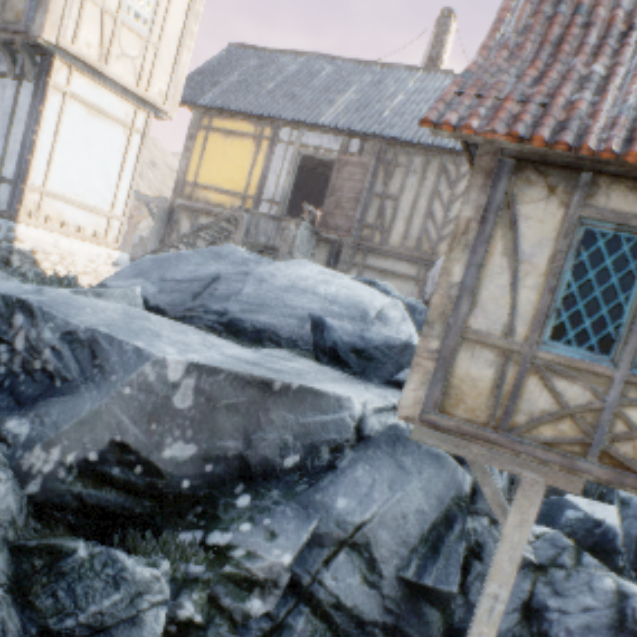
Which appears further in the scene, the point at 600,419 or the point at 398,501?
the point at 398,501

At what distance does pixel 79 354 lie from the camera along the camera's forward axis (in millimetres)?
7370

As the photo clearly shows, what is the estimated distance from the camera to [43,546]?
693 cm

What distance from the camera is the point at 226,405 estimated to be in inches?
317

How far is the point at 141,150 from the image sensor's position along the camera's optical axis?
48.8ft

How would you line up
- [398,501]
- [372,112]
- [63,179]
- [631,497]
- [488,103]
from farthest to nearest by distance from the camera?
[372,112] > [63,179] > [631,497] > [398,501] > [488,103]

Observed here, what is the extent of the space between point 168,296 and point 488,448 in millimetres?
5080

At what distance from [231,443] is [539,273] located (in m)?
3.78

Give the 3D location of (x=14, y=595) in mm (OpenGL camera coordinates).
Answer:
(-3088, -2823, -6710)

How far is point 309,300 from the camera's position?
425 inches

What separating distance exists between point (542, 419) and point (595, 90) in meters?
3.40

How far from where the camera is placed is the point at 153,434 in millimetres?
7700

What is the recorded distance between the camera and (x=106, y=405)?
7.33 metres

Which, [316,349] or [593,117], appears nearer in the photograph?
[593,117]

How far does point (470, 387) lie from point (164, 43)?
33.7ft

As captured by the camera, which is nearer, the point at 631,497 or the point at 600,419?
the point at 600,419

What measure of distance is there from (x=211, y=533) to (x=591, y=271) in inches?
194

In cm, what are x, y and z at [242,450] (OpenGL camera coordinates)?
(-92, -158, -831)

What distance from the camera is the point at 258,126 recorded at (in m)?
21.9

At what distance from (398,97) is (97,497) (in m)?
17.2

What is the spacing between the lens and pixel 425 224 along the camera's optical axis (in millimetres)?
20253

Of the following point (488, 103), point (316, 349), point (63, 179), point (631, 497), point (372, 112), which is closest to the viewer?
point (488, 103)

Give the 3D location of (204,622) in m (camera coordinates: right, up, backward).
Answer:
(-1.33, -3.54, -7.91)
